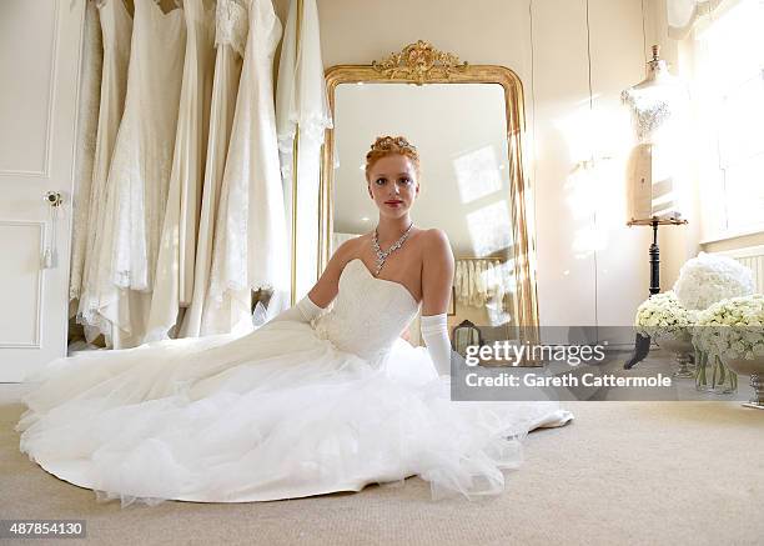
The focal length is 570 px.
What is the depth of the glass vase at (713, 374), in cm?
242.2
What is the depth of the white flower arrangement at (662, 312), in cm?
249.4
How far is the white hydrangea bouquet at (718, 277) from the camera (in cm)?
230.3
